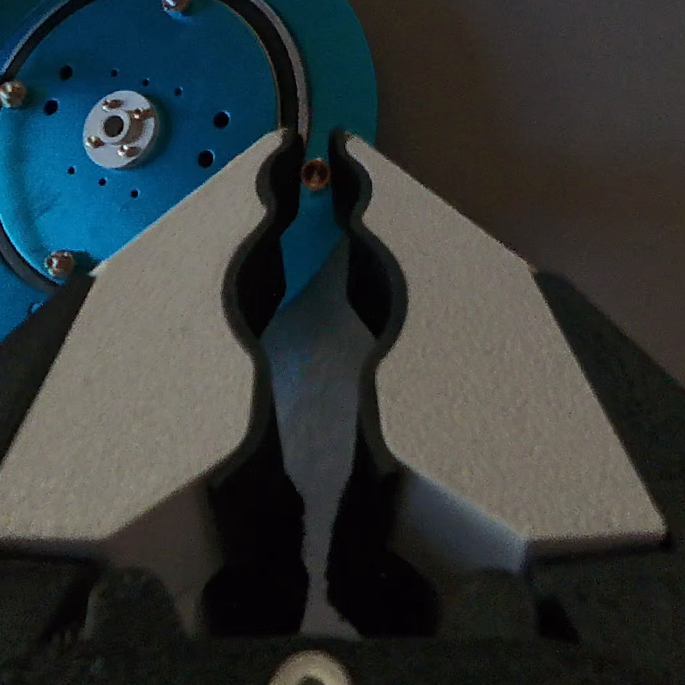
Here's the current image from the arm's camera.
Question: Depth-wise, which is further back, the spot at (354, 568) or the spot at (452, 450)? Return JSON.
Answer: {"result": "spot at (354, 568)"}

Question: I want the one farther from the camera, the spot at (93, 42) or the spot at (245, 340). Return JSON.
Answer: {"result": "spot at (93, 42)"}

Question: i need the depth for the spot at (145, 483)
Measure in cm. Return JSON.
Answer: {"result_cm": 7.2}

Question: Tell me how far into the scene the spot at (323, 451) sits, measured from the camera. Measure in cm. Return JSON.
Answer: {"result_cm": 17.6}

